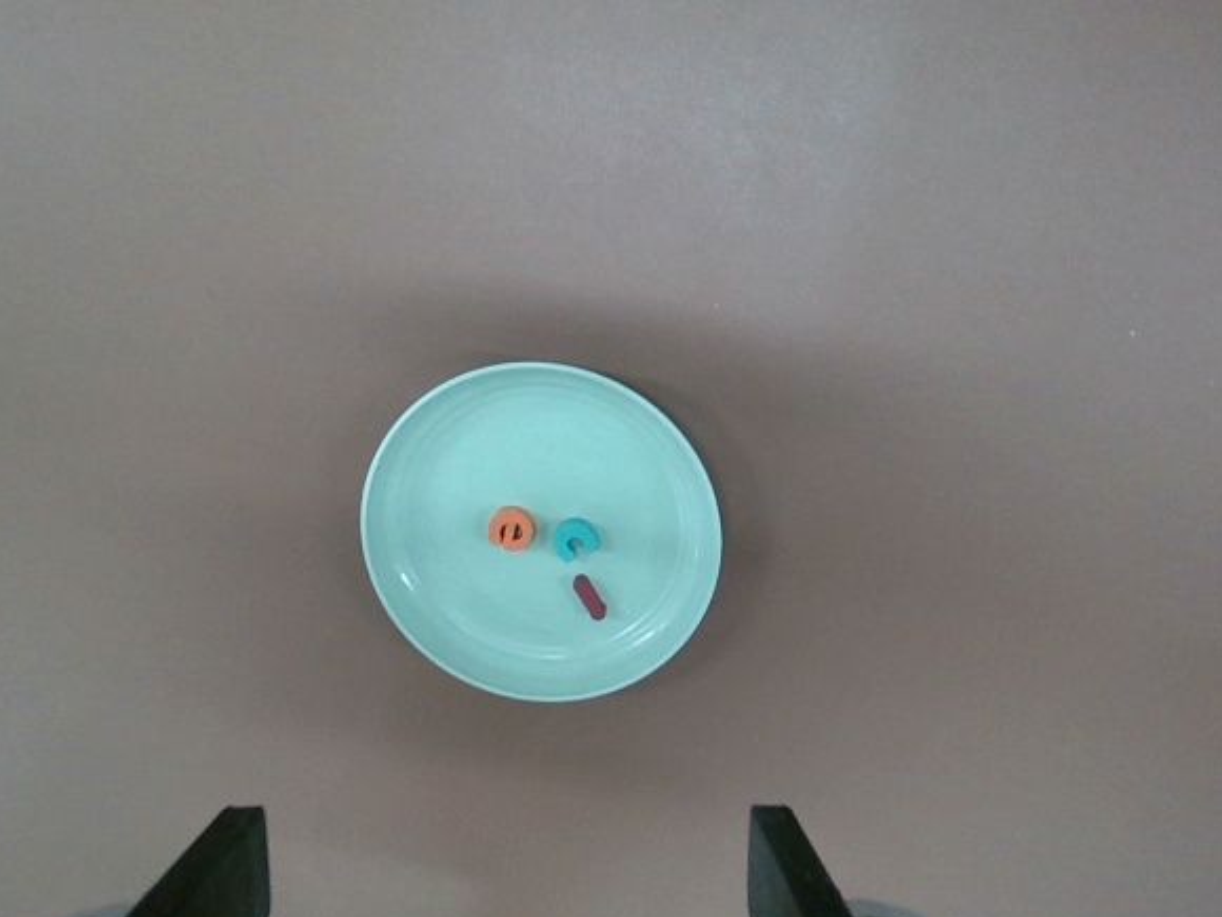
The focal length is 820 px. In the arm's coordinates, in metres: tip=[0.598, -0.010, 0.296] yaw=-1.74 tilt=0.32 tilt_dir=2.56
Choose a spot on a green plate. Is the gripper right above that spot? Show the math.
Green plate: at (470, 593)
Spot straight below the gripper: (613, 427)
Offset right in the picture ≈ -0.082 m
Offset up in the picture ≈ -0.100 m
Picture right, in the arm's axes = (cos(yaw), sin(yaw)) = (cos(-1.74), sin(-1.74)) = (-0.168, -0.986)
Picture up, in the arm's axes = (-sin(yaw), cos(yaw)) = (0.986, -0.168)
Move = offset right × picture right + offset up × picture up = -0.082 × (-0.168, -0.986) + (-0.100) × (0.986, -0.168) = (-0.085, 0.098) m
New position = tip + move = (0.598, -0.010) + (-0.085, 0.098) = (0.513, 0.088) m
Length of the move = √((-0.085)² + 0.098²) = 0.130 m
Lined up (within 0.02 m)? 0.130 ≥ 0.02, so no
